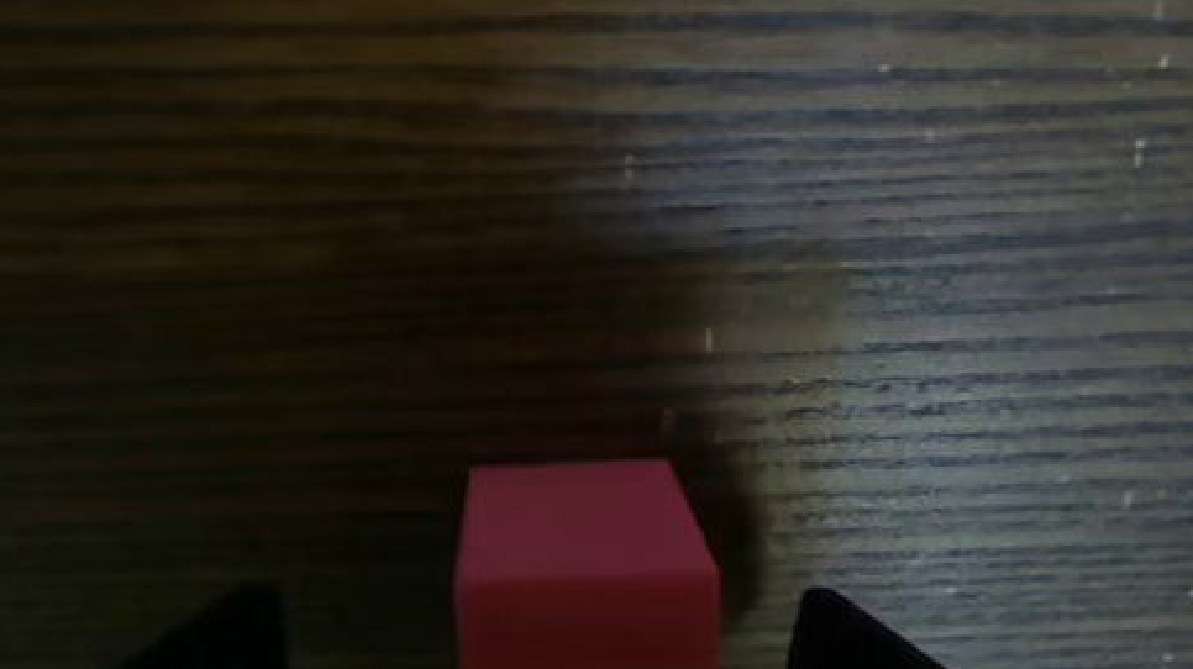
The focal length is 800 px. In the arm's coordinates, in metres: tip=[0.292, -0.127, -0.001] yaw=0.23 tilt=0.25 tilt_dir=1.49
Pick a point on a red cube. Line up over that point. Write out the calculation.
Red cube: pixel (584, 610)
Where the gripper would land: (530, 636)
Offset right in the picture ≈ 0.004 m
Offset up in the picture ≈ 0.014 m
Picture right, in the arm's axes = (cos(yaw), sin(yaw)) = (cos(0.23), sin(0.23)) = (0.974, 0.228)
Picture up, in the arm's axes = (-sin(yaw), cos(yaw)) = (-0.228, 0.974)
Move = offset right × picture right + offset up × picture up = 0.004 × (0.974, 0.228) + 0.014 × (-0.228, 0.974) = (0.001, 0.015) m
New position = tip + move = (0.292, -0.127) + (0.001, 0.015) = (0.293, -0.112) m
Length of the move = √(0.001² + 0.015²) = 0.015 m
Lined up already (within 0.02 m)? 0.015 < 0.02, so yes
